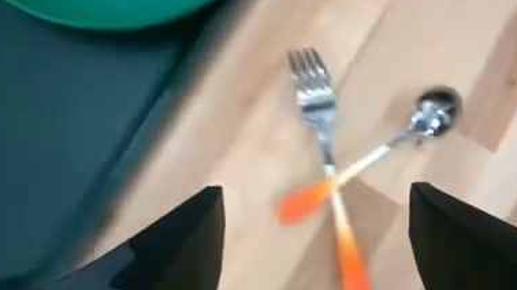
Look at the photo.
Q1. If the gripper moves 50 cm in the direction it points, is it still short of the fork at x=311, y=75, or not? Yes or no?
A1. No.

Q2. Which side would I find the spoon at x=431, y=121 on relative to my fingers, left or right?
A2. right

Q3. The spoon at x=431, y=121 is how far from the camera (centimeters)? No need to be exact.
A3. 34

Q4. am I lined up on the fork at x=311, y=75 to within 5 cm
Yes or no?
A4. Yes.

